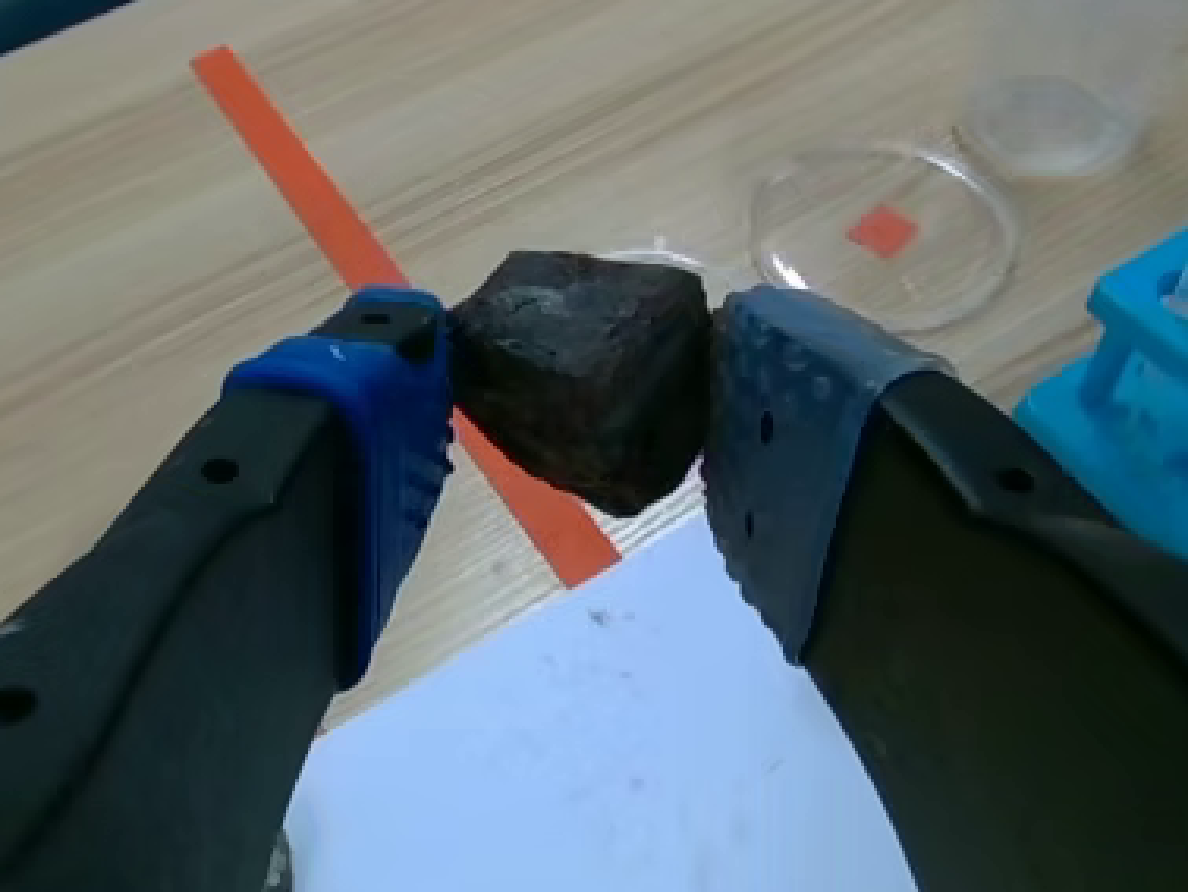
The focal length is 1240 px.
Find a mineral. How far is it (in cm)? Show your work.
Location: (564, 353)
Edge pixels: (451, 377), (708, 390)
Span in pixels = √((708 − 451)² + (390 − 377)²) = 257 px
Physical span ≈ 2.9 cm
Depth = focal length × physical span / span in pixels = 1240 × 2.9 / 257 = 14.0 cm
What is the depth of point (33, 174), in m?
0.52
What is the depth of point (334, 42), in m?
0.56
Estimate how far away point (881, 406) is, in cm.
10.9
